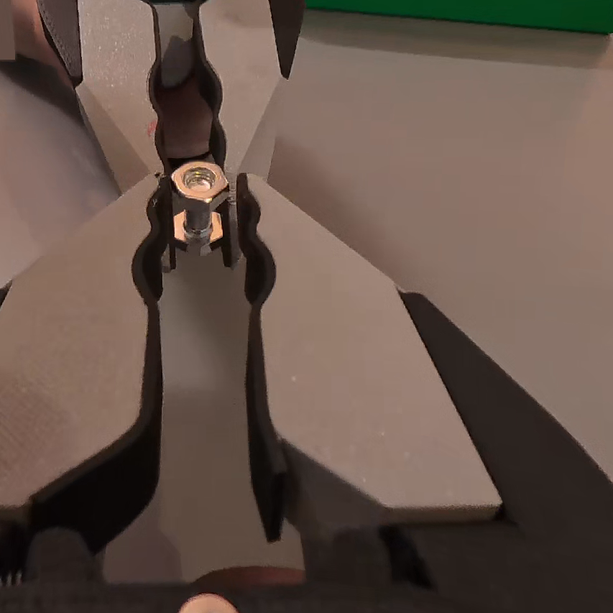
depth to the surface at (366, 440) (cm): 7.6
range to the surface at (333, 171) (cm): 31.9
extra camera distance the surface at (427, 187) compared to the surface at (118, 88) (cm): 16.4
the surface at (363, 120) z distance from camera (cm): 34.6
the surface at (302, 57)-the surface at (65, 1) closer to camera: surface at (65, 1)
Euclidean the surface at (363, 120)–the surface at (333, 171) (cm): 5.0
